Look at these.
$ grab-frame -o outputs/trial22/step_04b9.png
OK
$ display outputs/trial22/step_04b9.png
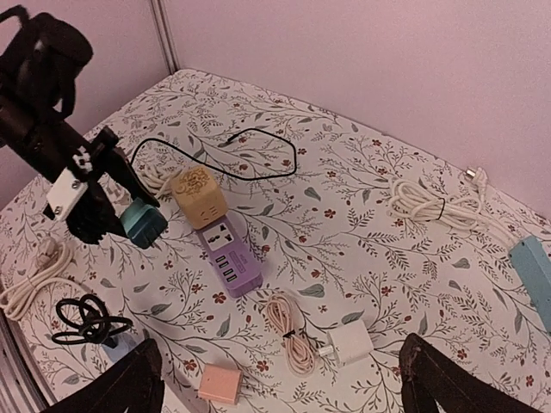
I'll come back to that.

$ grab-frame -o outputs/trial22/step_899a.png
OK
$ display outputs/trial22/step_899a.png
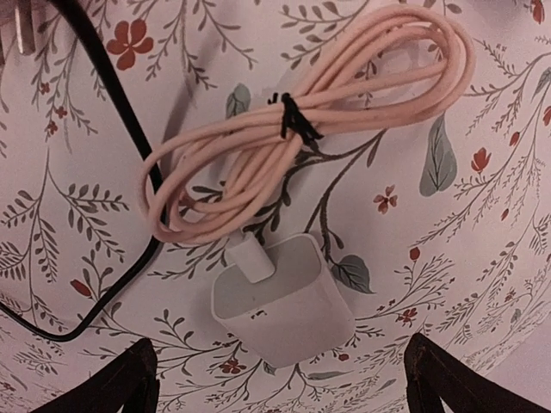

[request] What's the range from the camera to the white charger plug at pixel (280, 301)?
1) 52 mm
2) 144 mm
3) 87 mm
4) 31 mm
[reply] 3
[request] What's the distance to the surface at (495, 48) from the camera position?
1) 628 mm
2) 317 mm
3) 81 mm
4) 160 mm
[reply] 3
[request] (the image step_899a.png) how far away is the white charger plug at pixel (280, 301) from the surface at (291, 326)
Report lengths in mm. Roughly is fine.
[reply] 14 mm.
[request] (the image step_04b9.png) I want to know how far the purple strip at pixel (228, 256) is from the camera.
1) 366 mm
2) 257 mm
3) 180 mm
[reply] 1
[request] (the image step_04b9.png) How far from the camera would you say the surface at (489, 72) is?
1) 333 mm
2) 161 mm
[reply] 1
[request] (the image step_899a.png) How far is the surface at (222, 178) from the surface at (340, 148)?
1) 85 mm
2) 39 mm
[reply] 2
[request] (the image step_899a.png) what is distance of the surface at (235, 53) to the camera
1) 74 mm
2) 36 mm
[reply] 1
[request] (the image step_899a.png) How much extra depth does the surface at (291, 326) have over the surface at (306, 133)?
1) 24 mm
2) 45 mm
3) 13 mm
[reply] 1
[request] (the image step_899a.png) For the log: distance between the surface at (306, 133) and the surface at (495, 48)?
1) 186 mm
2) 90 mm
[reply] 2
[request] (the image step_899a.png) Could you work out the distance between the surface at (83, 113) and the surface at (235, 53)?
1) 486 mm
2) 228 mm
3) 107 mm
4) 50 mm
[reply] 4
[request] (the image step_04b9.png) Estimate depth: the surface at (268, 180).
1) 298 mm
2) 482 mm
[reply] 2
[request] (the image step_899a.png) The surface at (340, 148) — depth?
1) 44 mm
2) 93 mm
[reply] 2
